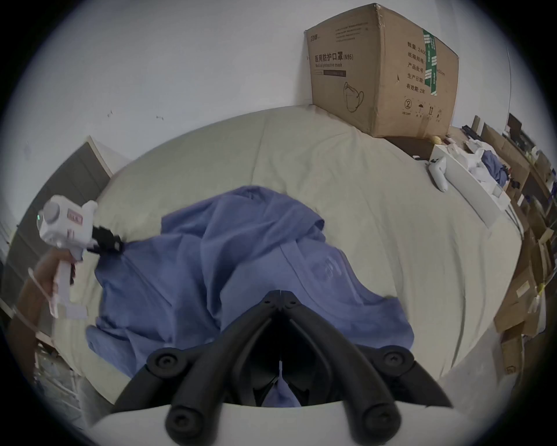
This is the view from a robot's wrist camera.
Operator: What depth does the camera see the surface at 150,190 at?
[1] 414 millimetres
[2] 256 millimetres
Robot: [1] 414 millimetres
Operator: distance the surface at 411,227 and the surface at 324,285
[1] 191 millimetres
[2] 105 millimetres
Robot: [1] 191 millimetres
Operator: What is the true 3D distance from the surface at 150,190 to the surface at 347,212?
[1] 290 millimetres
[2] 550 millimetres
Robot: [2] 550 millimetres
Operator: From the camera's point of view, is the surface at 347,212 more than 600 millimetres away?
[1] No
[2] Yes
Robot: [1] No
Operator: Tell me how far into the scene the surface at 157,127 sits, measured from the camera.
[1] 711 millimetres
[2] 6980 millimetres
[3] 3260 millimetres
[4] 1523 millimetres
Robot: [1] 711 millimetres
Operator: Please tell me the depth of the surface at 324,285 as seen from the camera.
[1] 178 millimetres
[2] 84 millimetres
Robot: [1] 178 millimetres
Operator: For this image, determine the depth of the surface at 217,186.
[1] 352 millimetres
[2] 564 millimetres
[3] 220 millimetres
[4] 903 millimetres
Robot: [1] 352 millimetres
